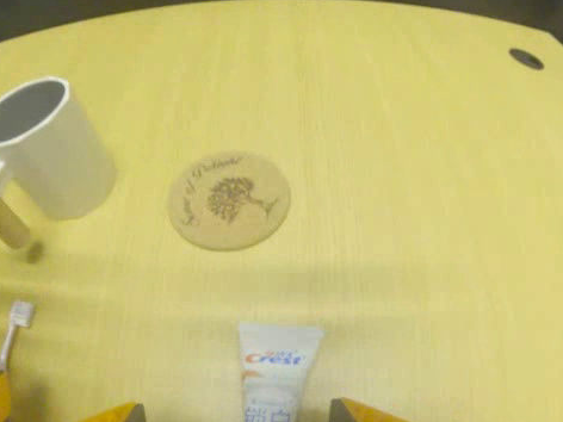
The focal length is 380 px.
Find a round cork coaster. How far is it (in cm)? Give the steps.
Pixel: (231, 197)
Opposite edges: (168, 200), (289, 200)
Apparent span = 289 - 168 = 121 px
Physical span ≈ 8.5 cm
Depth = focal length × physical span / apparent span = 380 × 8.5 / 121 = 26.7 cm
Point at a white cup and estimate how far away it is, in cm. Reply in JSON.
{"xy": [35, 131], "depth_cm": 19.4}
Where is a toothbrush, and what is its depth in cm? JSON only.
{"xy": [19, 318], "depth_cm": 22.6}
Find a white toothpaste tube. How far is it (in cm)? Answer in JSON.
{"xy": [279, 348], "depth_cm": 18.4}
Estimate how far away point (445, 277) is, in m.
0.22
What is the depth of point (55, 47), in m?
0.47
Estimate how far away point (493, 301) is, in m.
0.21
